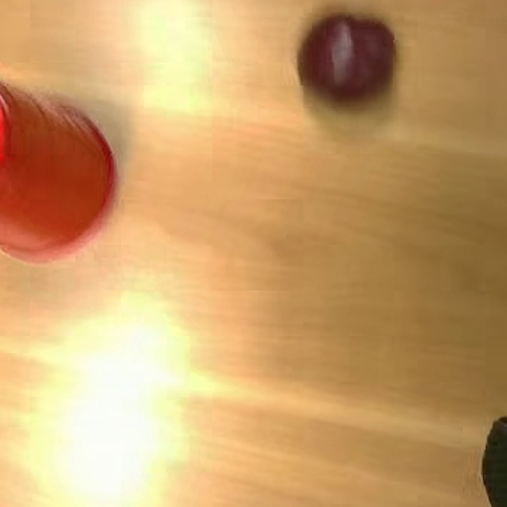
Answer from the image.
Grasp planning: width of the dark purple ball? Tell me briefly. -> Best guess: 5.0 centimetres.
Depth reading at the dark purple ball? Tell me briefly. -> Close to 28.0 centimetres.
